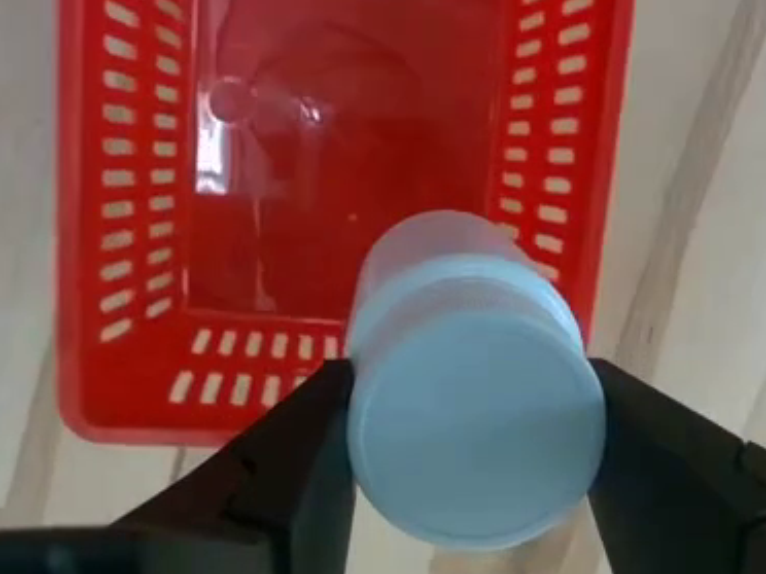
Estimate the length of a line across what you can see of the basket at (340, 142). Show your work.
True size ~ 10.9 cm
Edge pixels: (60, 180), (608, 180)
Size in the image = 608 - 60 = 548 px
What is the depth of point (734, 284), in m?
0.22
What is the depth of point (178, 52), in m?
0.17
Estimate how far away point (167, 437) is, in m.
0.15
